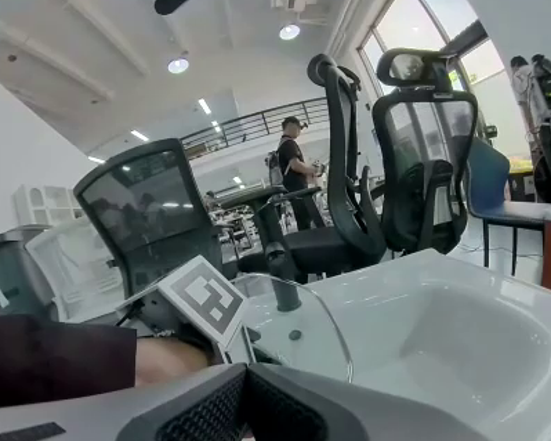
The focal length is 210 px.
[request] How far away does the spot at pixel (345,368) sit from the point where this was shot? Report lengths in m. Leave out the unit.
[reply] 0.284
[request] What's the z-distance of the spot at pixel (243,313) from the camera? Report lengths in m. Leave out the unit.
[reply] 0.160
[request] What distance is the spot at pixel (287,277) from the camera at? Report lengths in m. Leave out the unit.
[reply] 0.344
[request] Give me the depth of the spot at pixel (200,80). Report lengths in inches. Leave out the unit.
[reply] 190.7
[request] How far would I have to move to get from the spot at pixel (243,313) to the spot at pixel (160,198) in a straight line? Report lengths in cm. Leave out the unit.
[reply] 65.6
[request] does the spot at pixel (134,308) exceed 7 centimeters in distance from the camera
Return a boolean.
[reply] true
